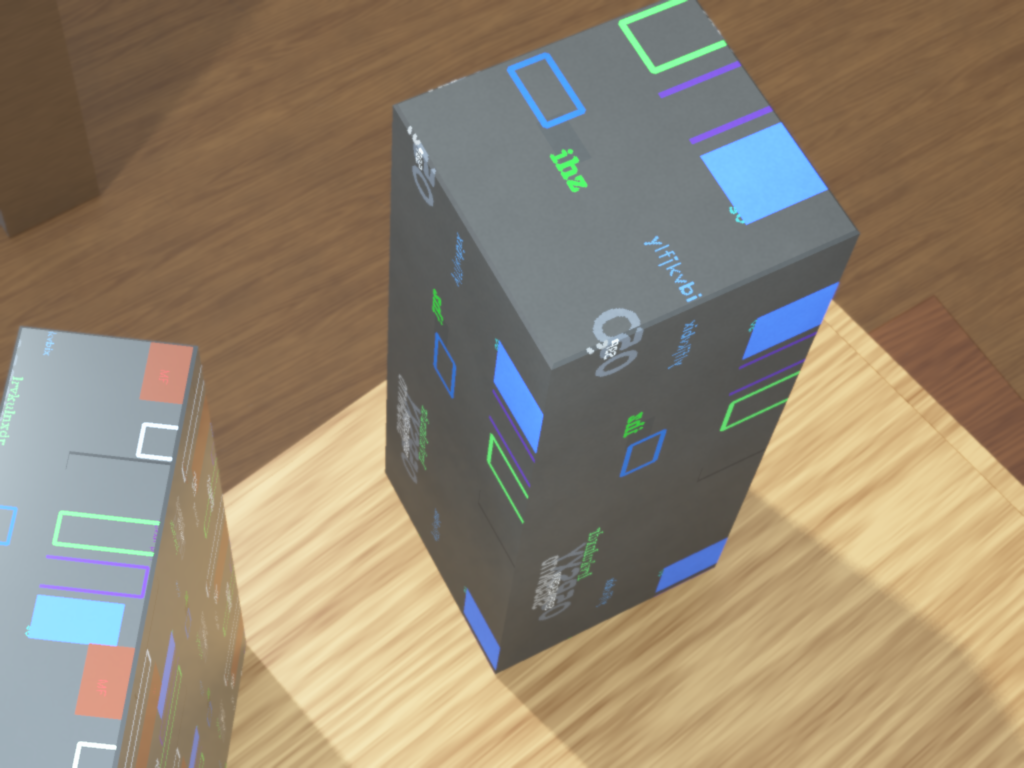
Input: How far back from the lens is the box seen at column 594, row 318? I need it in millimeters. Tell me briefly.
Output: Maybe 381 millimeters.
Input: Along the viewing direction, how far away is the point at column 27, row 536? I need it in millimeters. Tell me briefly.
Output: 361 millimeters or so.
Input: Could you estimate how much farther the point at column 383, row 229 is from the camera than the point at column 435, row 710? I need it in millimeters. Tell me briefly.
Output: 1572 millimeters more distance.
Input: Tell me the distance from the viewpoint to the point at column 883, row 194. I need it in millimeters. Tell me briefly.
Output: 2175 millimeters from the camera.
Input: Tell me how far into the scene the point at column 862, row 373 sits, measured from the camera. I need it in millimeters. Answer in a sentence.
Output: It's about 595 millimeters away.
Input: What depth would a depth sensor at the camera report for the point at column 793, row 409? I need it in millimeters. Tell me briefly.
Output: Depth: 587 millimeters.
